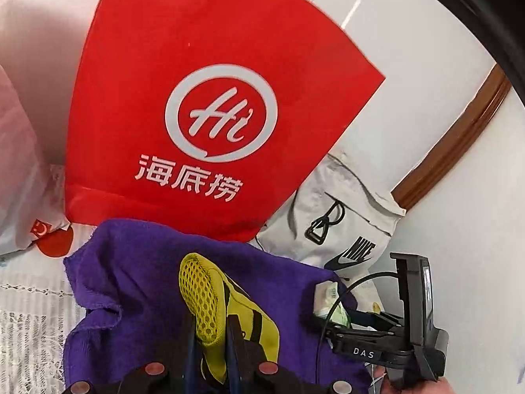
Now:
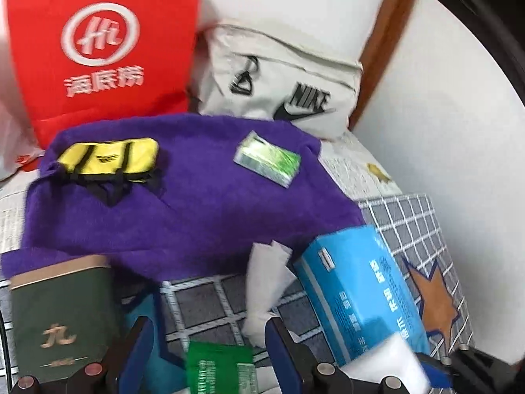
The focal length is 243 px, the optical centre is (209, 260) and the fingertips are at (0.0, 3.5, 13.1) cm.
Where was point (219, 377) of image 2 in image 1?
out of view
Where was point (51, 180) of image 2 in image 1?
[103, 331]
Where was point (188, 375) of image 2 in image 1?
out of view
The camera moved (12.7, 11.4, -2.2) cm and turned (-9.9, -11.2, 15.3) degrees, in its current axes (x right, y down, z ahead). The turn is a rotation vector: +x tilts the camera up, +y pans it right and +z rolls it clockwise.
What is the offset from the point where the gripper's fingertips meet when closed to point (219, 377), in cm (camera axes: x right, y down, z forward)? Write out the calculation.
Match in image 1: out of view, so can't triangulate
Estimated depth ≈ 16.3 cm
Right of the camera ≈ 0.8 cm
Down from the camera ≈ 8.5 cm
Offset = (right, down, depth) − fingertips = (0.8, 8.5, 16.3) − (0.0, 3.5, 13.1) = (0.8, 5.0, 3.2) cm
Would closing now pinch that exact spot? no
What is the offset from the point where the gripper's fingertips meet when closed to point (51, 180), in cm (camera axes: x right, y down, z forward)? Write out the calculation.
Match in image 1: (103, 331)
Lens distortion: too large to triangulate
Estimated depth ≈ 19.8 cm
Right of the camera ≈ -16.0 cm
Down from the camera ≈ -8.1 cm
Offset = (right, down, depth) − fingertips = (-16.0, -8.1, 19.8) − (0.0, 3.5, 13.1) = (-16.0, -11.6, 6.7) cm
Would closing now pinch that exact spot? no
